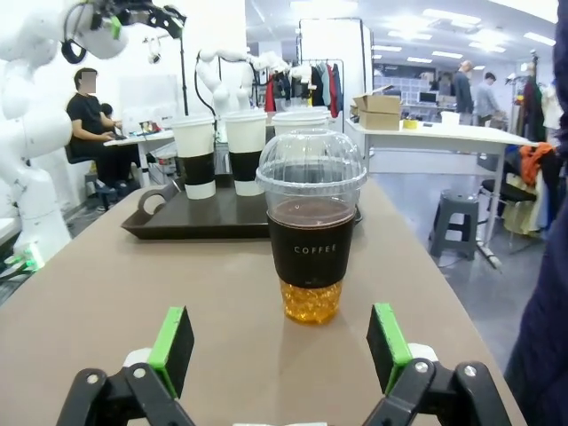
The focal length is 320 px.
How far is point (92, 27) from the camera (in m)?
0.319
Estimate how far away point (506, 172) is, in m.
2.381
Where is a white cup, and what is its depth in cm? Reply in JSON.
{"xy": [245, 126], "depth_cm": 58.4}
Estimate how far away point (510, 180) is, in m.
2.261
